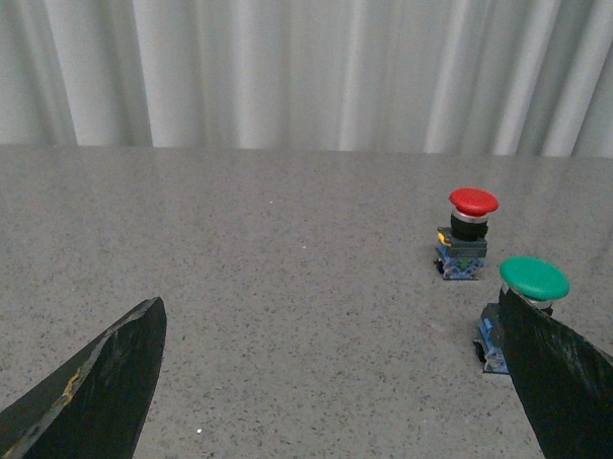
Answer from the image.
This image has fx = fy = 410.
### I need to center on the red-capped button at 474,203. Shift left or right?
Right

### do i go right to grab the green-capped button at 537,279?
Yes

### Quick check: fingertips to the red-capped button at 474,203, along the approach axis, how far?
214 millimetres

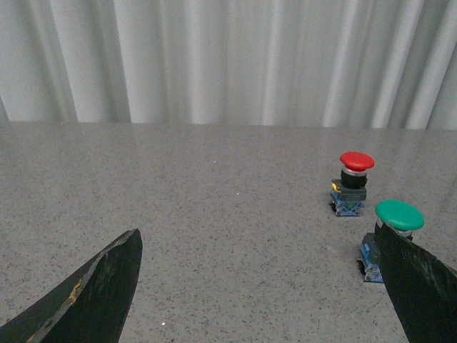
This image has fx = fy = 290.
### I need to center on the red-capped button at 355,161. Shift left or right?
Right

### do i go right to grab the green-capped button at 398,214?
Yes

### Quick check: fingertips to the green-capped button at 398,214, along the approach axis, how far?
116 millimetres

